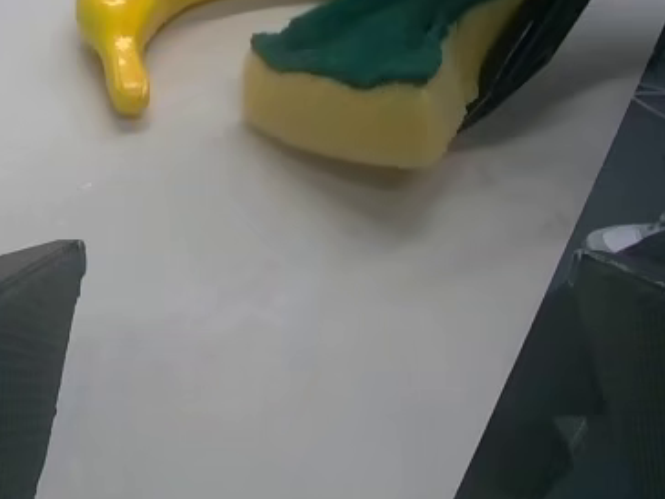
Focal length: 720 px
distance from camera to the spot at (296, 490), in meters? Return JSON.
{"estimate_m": 0.157}
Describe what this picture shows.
A pale tabletop seen between two dark gripper fingers holds a yellow and green sponge-like object with something black behind it, next to a shiny yellow object that looks like part of a toy banana.
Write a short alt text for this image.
A gripper's view of a yellow and green sponge and a glossy yellow object on a white table.
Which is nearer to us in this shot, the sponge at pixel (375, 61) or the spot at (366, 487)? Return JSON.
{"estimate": "spot at (366, 487)"}
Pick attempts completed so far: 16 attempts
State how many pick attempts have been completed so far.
16 pick attempts have been completed so far.
